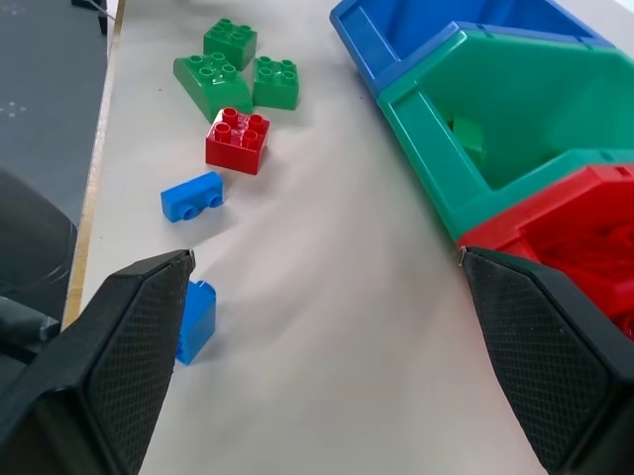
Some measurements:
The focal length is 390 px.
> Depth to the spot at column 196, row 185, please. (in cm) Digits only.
20.2
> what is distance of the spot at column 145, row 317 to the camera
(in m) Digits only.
0.071
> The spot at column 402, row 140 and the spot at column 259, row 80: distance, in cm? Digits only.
10.9
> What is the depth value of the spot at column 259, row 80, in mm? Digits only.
274
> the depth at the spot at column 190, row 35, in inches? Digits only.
13.2
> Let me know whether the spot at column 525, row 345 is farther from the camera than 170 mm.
No.
